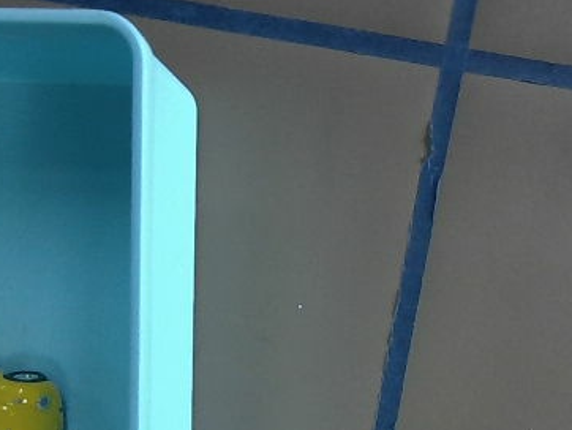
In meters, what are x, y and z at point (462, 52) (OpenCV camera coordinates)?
(0.078, -0.072, 0.324)

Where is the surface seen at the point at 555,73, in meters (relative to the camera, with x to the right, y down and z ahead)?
(0.119, -0.063, 0.319)

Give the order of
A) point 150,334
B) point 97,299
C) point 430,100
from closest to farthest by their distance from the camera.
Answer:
point 150,334 → point 430,100 → point 97,299

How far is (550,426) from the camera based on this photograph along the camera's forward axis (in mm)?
327

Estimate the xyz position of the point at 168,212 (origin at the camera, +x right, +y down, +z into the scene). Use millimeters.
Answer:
(-44, -1, 285)

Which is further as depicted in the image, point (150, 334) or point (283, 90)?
point (283, 90)

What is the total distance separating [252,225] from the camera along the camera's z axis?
339mm

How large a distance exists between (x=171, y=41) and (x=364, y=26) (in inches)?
3.39

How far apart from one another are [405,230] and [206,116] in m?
0.10

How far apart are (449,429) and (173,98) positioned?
7.59 inches

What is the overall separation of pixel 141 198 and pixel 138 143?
0.68 inches

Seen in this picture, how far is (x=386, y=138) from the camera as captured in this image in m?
0.33

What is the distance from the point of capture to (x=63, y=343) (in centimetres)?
35.1

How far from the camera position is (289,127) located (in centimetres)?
33.5

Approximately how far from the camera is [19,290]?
1.156 feet

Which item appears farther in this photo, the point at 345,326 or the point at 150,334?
the point at 345,326

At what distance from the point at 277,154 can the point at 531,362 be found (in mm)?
152

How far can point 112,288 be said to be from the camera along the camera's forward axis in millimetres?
347

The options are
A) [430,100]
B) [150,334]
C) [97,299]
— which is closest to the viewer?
[150,334]

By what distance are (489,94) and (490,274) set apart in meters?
0.08

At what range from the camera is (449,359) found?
1.086ft

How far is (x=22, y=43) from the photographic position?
0.881ft
